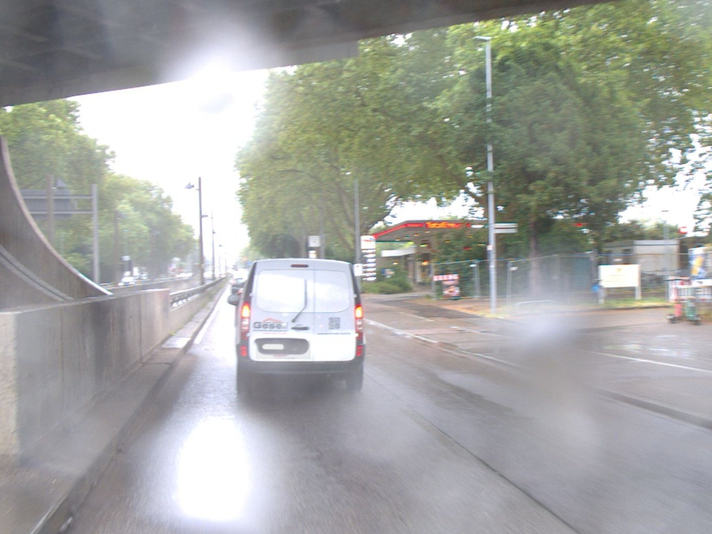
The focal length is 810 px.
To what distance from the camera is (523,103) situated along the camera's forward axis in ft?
96.1

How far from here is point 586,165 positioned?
29.5 metres

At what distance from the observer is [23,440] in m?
6.09

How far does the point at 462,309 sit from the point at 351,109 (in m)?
15.8

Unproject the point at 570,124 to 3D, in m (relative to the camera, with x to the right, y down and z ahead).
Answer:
(7.94, -5.03, 29.60)

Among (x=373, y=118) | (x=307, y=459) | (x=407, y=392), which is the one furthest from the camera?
(x=373, y=118)

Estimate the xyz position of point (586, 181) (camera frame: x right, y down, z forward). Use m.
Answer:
(8.35, -2.95, 28.95)

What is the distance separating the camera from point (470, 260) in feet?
142

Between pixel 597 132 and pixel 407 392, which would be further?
pixel 597 132

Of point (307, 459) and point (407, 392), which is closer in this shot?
point (307, 459)

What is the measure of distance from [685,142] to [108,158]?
52743 mm

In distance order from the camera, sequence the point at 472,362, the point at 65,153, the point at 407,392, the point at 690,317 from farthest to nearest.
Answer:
the point at 65,153, the point at 690,317, the point at 472,362, the point at 407,392

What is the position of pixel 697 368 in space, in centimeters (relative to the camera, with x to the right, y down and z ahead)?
(539, 152, 1248)

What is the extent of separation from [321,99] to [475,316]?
15.1m

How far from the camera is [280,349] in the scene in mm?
10271

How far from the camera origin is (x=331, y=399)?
1048cm

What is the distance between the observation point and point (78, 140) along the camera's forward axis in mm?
72861

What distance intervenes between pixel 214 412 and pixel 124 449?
2.74 meters

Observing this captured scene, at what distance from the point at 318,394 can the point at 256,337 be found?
3.93 feet

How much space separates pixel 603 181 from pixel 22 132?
155ft

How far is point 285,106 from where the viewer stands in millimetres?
40928

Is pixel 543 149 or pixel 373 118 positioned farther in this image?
pixel 373 118

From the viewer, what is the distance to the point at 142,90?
17.1 m
